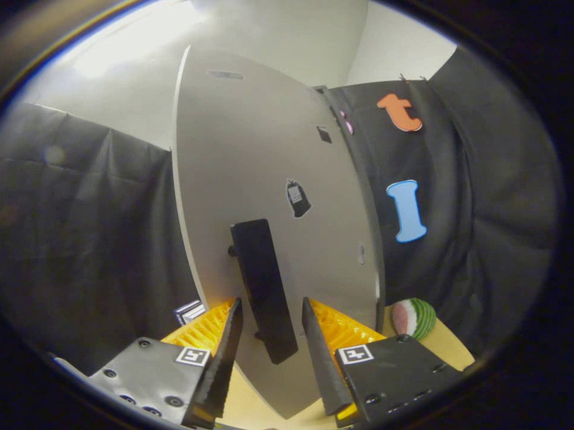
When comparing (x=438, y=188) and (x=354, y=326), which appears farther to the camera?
(x=438, y=188)

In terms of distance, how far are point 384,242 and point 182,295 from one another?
1101 millimetres

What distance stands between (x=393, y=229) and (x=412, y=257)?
0.644ft

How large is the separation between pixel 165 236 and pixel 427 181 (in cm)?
135.5

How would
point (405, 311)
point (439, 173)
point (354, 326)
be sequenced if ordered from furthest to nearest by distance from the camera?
point (439, 173)
point (405, 311)
point (354, 326)

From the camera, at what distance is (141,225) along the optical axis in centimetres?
77.5

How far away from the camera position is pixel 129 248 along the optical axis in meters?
0.683

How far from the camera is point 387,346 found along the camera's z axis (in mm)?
61

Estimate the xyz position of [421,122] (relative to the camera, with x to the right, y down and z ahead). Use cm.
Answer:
(66.9, -52.9, 68.9)

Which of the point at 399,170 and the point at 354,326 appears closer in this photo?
the point at 354,326

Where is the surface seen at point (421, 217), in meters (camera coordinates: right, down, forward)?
(0.628, 0.004, 0.761)

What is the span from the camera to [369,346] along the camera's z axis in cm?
6.5

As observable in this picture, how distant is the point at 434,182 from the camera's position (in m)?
0.712

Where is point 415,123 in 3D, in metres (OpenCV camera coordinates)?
(0.639, -0.519, 0.704)

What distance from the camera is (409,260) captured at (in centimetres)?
80.1

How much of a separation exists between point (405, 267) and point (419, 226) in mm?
239

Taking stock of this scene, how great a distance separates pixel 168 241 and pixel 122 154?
1.990 feet

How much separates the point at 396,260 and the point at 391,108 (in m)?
0.876

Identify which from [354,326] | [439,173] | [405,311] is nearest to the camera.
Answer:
[354,326]

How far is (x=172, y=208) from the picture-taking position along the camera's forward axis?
0.998 metres

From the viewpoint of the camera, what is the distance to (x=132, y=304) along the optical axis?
1.940ft

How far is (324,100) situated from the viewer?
0.393m

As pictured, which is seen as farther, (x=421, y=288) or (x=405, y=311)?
(x=421, y=288)
